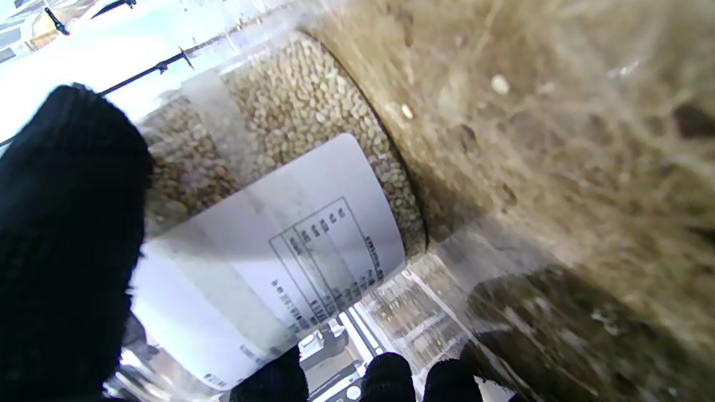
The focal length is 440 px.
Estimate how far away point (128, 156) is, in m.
0.07
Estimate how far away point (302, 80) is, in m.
0.10
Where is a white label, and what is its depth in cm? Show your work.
Pixel: (264, 266)
Endpoints: (151, 335), (388, 203)
Size in the image = sqrt((388 - 151)**2 + (335 - 203)**2) = 271 px
Real size ~ 6.1 cm
Depth = focal length * real size / size in the image = 440 * 6.1 / 271 = 9.9 cm
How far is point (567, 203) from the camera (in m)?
0.06
